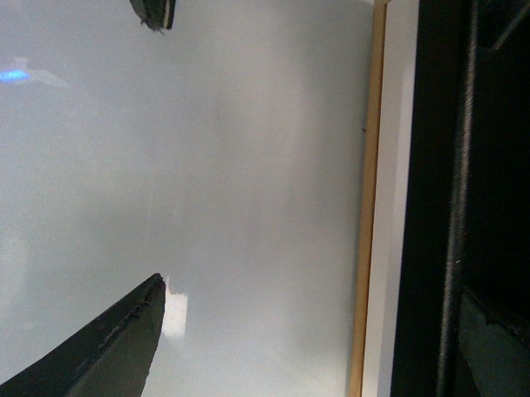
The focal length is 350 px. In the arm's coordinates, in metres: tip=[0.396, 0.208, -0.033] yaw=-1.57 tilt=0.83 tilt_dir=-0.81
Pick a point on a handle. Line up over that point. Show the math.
Handle: pixel (457, 217)
Where the gripper would land: (153, 249)
Offset right in the image ≈ 0.020 m
Offset up in the image ≈ 0.021 m
Image right, in the arm's axes = (cos(yaw), sin(yaw)) = (cos(-1.57), sin(-1.57)) = (0.001, -1.000)
Image up, in the arm's axes = (-sin(yaw), cos(yaw)) = (1.000, 0.001)
Move = offset right · image right + offset up · image up = 0.020 · (0.001, -1.000) + 0.021 · (1.000, 0.001) = (0.021, -0.020) m
Target = tip + move = (0.396, 0.208) + (0.021, -0.020) = (0.417, 0.188) m
Length of the move = √(0.021² + (-0.020)²) = 0.029 m
Lined up already (within 0.02 m)? 0.029 ≥ 0.02, so no
